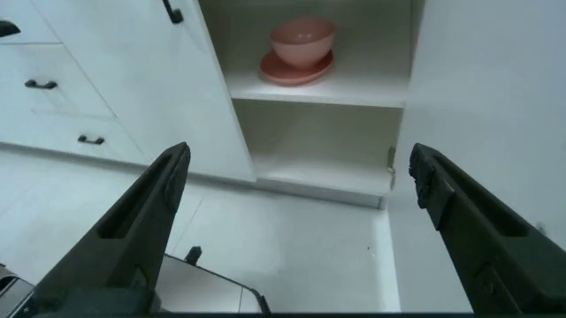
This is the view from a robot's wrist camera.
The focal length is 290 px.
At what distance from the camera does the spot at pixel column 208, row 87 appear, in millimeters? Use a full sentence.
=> The distance from the camera to the spot at pixel column 208, row 87 comes out to 617 millimetres.
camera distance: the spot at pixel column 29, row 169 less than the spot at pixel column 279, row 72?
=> nope
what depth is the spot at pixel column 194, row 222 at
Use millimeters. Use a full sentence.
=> In camera coordinates, the spot at pixel column 194, row 222 has a depth of 924 millimetres.
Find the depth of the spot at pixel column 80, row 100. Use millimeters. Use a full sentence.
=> The distance between the lens and the spot at pixel column 80, row 100 is 836 millimetres.
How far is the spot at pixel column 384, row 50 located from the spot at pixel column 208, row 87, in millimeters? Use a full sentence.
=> The distance separating the spot at pixel column 384, row 50 and the spot at pixel column 208, row 87 is roughly 390 millimetres.
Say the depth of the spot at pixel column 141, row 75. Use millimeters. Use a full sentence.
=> Relative to the camera, the spot at pixel column 141, row 75 sits at a depth of 652 millimetres.
